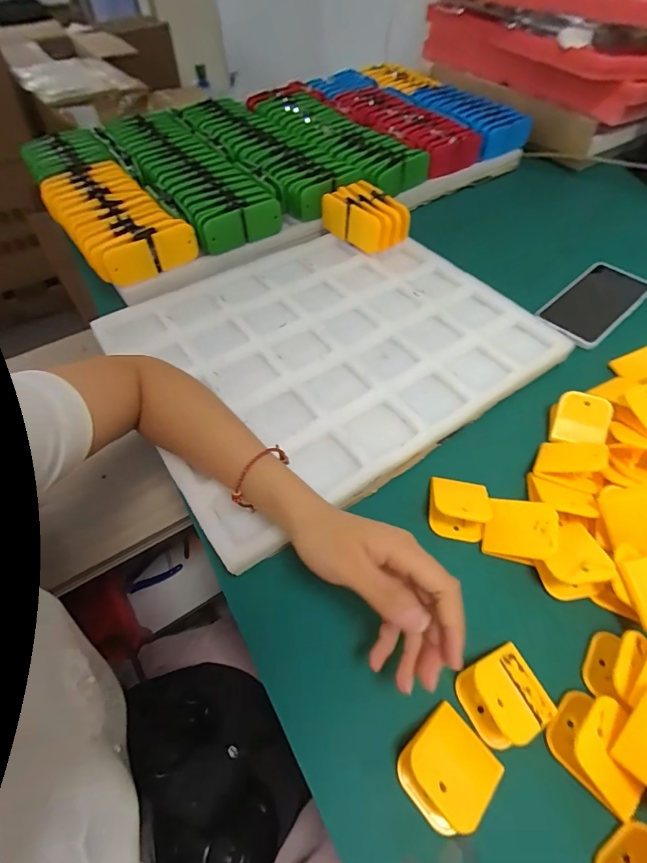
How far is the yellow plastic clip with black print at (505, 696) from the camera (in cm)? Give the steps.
Edges: (477, 660), (532, 742)
True size ~ 6.6 cm
Size in pixels = sqrt((532 - 477)**2 + (742 - 660)**2) = 99 px
Focal length ~ 410 px
Distance from the camera = focal length * true size / size in pixels = 410 * 6.6 / 99 = 27.3 cm
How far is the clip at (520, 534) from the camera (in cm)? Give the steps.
Edges: (483, 530), (559, 530)
True size ~ 6.3 cm
Size in pixels = 559 - 483 = 76 px
Distance from the camera = focal length * true size / size in pixels = 410 * 6.3 / 76 = 34.0 cm
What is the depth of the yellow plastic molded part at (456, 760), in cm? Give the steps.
Edges: (413, 735), (484, 816)
True size ~ 6.7 cm
Size in pixels = sqrt((484 - 413)**2 + (816 - 735)**2) = 108 px
Distance from the camera = focal length * true size / size in pixels = 410 * 6.7 / 108 = 25.4 cm
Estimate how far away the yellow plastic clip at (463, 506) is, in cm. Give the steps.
Edges: (458, 480), (458, 541)
True size ~ 5.3 cm
Size in pixels = 541 - 480 = 61 px
Distance from the camera = focal length * true size / size in pixels = 410 * 5.3 / 61 = 35.6 cm
